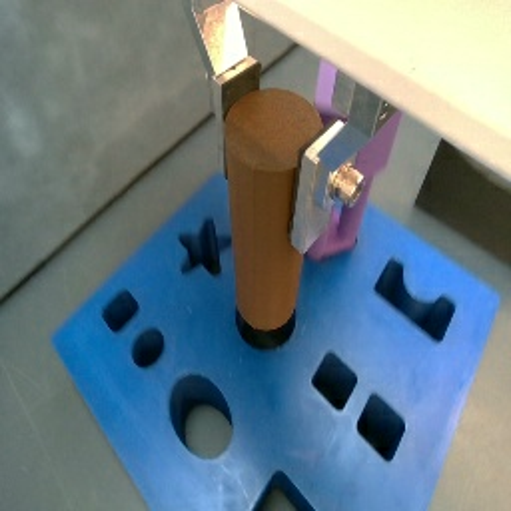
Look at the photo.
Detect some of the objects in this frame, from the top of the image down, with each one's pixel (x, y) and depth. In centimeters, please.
purple plastic part: [344, 224]; 22.8 cm
blue board with holes: [360, 410]; 18.9 cm

